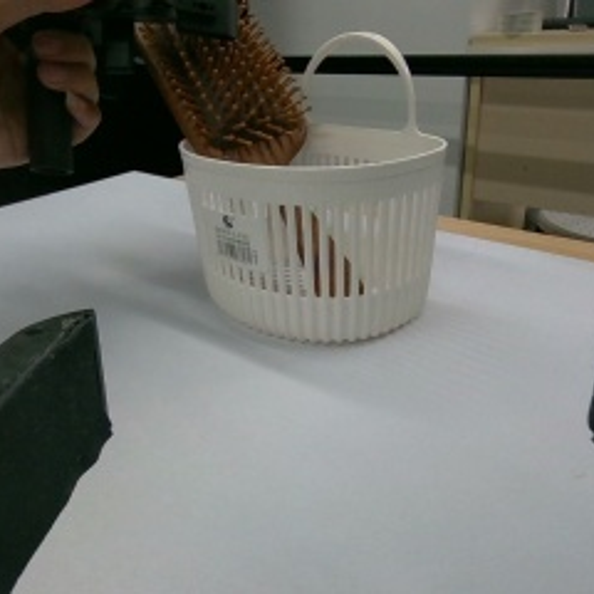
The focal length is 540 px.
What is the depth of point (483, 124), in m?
1.408
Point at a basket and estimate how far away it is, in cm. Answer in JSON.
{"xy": [315, 228], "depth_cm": 26.8}
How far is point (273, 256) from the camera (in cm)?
27.6
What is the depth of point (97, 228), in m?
0.501
